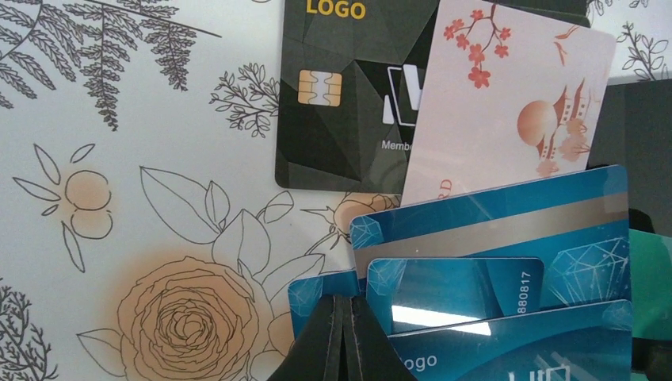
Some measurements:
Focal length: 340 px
For this photo, is the surface at <592, 168> or the surface at <42, 67> closer to the camera?
the surface at <42, 67>
How far is the surface at <488, 171> from me, looking through this camera?
0.098m
Depth estimate for the surface at <201, 166>, please.
0.088m
I need to know if the surface at <547, 221> is closer than 0.044m to the camera. (yes/no)
no
What's the z-distance of the surface at <496, 285> from the camera?
0.101m
